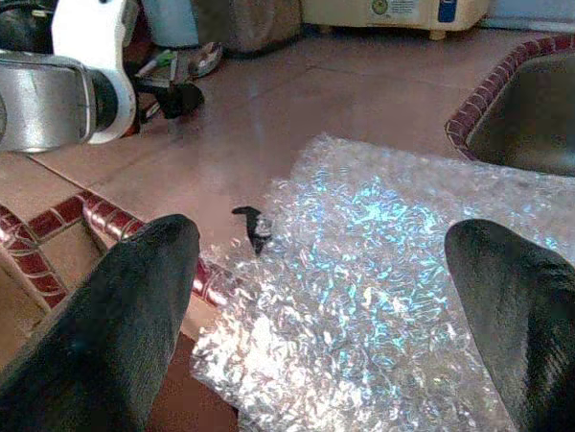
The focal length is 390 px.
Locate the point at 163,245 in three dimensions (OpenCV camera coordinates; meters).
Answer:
(-0.026, 0.006, 0.082)

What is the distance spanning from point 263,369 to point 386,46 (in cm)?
42.8

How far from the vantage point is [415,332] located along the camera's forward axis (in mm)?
136

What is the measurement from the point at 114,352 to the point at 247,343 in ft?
0.359

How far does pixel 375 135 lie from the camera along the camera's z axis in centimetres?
29.5

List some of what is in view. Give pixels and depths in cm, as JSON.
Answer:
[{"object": "bubble-wrap sheet", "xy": [367, 270], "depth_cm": 15.1}]

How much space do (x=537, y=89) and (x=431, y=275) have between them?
0.411 meters

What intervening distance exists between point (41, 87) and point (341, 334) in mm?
211

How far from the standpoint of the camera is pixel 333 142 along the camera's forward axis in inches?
6.95

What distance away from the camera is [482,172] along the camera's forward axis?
0.480 ft

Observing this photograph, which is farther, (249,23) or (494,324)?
(249,23)

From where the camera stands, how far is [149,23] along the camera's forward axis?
0.555 metres

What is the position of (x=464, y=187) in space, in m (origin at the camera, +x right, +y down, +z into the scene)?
(0.069, -0.011, 0.149)

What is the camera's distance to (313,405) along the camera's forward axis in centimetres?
14.3

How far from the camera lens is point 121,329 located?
0.062 metres

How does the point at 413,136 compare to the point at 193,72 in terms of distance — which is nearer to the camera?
the point at 413,136

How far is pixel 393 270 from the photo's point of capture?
147mm

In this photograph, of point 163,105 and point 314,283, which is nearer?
point 314,283
